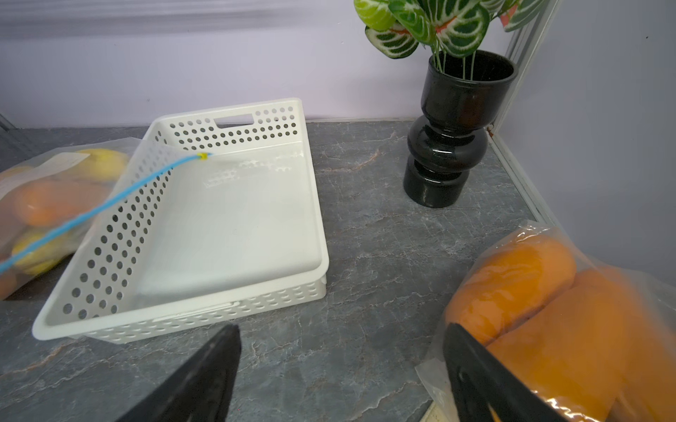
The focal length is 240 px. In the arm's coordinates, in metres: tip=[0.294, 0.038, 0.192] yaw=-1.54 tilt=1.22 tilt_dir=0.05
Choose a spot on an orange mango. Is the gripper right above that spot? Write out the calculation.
Orange mango: at (524, 274)
Spot straight below the gripper: (350, 399)
Error right in the image ≈ 0.166 m
Error up in the image ≈ 0.080 m
Image right, in the arm's axes = (cos(yaw), sin(yaw)) = (cos(-1.54), sin(-1.54)) = (0.031, -1.000)
Image up, in the arm's axes = (-sin(yaw), cos(yaw)) = (1.000, 0.031)
Move = error right × image right + error up × image up = 0.166 × (0.031, -1.000) + 0.080 × (1.000, 0.031) = (0.085, -0.164) m
New position = tip + move = (0.294, 0.038) + (0.085, -0.164) = (0.379, -0.126) m
Length of the move = √(0.085² + (-0.164)²) = 0.185 m
Lined up (within 0.02 m)? 0.185 ≥ 0.02, so no
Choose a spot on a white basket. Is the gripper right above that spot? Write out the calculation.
White basket: at (210, 248)
Spot straight below the gripper: (350, 399)
Error right in the image ≈ -0.193 m
Error up in the image ≈ 0.157 m
Image right, in the arm's axes = (cos(yaw), sin(yaw)) = (cos(-1.54), sin(-1.54)) = (0.031, -1.000)
Image up, in the arm's axes = (-sin(yaw), cos(yaw)) = (1.000, 0.031)
Move = error right × image right + error up × image up = -0.193 × (0.031, -1.000) + 0.157 × (1.000, 0.031) = (0.151, 0.198) m
New position = tip + move = (0.294, 0.038) + (0.151, 0.198) = (0.445, 0.236) m
Length of the move = √(0.151² + 0.198²) = 0.249 m
Lined up (within 0.02 m)? 0.249 ≥ 0.02, so no
